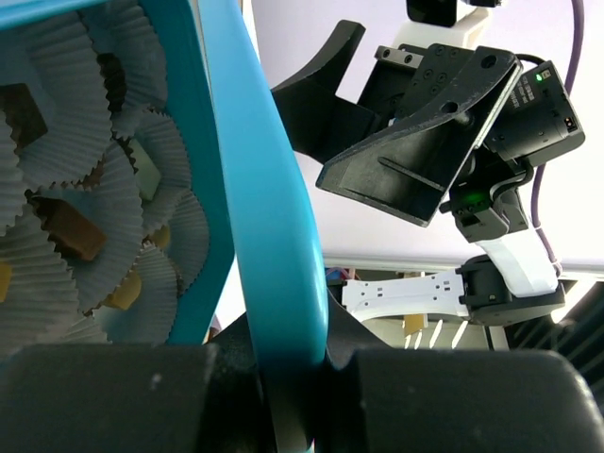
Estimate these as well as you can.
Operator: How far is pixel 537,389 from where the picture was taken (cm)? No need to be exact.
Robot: 3 cm.
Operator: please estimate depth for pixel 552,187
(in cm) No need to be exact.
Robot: 75 cm.
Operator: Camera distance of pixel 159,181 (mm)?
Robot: 243 mm.
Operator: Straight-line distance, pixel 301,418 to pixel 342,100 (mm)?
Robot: 242 mm.
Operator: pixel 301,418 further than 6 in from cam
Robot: Nope.
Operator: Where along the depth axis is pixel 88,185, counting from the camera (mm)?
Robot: 160 mm.
